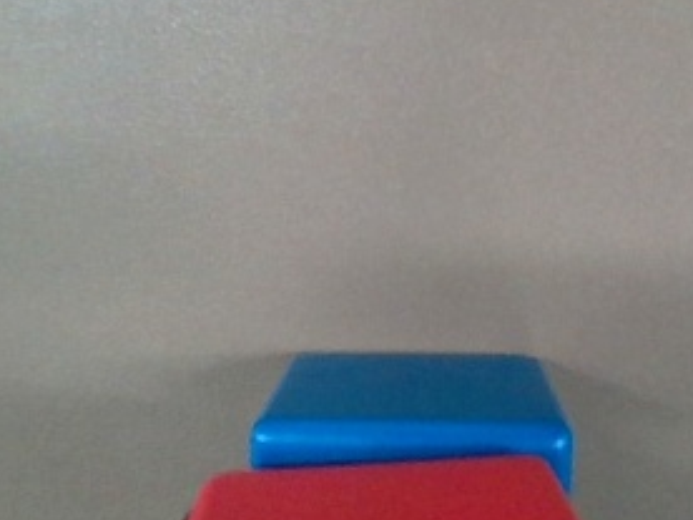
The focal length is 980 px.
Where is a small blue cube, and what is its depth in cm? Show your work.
Location: (342, 408)
Opposite edges: (269, 404), (564, 423)
Apparent size = √((564 - 269)² + (423 - 404)²) = 296 px
True size ≈ 4.9 cm
Distance = focal length × true size / apparent size = 980 × 4.9 / 296 = 16.2 cm
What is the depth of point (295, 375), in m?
0.181
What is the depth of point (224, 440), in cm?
19.8
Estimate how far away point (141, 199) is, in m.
0.194
